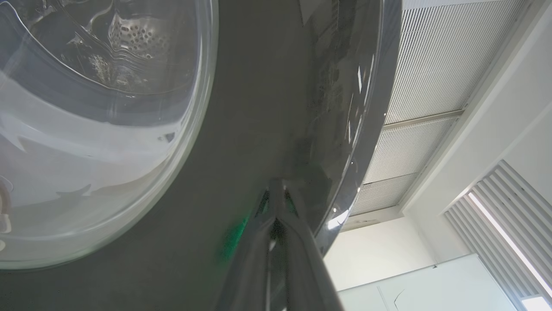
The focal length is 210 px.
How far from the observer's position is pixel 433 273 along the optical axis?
4.443ft
